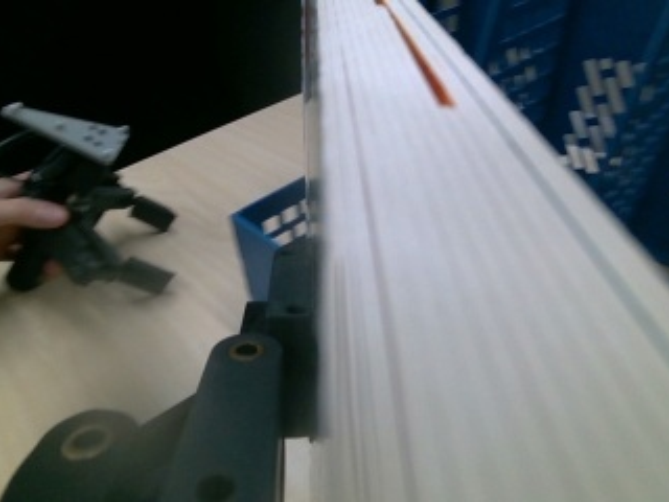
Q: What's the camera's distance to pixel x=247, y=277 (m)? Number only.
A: 0.324
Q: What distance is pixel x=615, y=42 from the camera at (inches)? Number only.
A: 12.8
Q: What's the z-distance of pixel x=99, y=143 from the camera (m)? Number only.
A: 0.327
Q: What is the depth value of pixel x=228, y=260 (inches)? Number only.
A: 15.8
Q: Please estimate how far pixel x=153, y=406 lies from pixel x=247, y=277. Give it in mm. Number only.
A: 106
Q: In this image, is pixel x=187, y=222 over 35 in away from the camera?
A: Nope
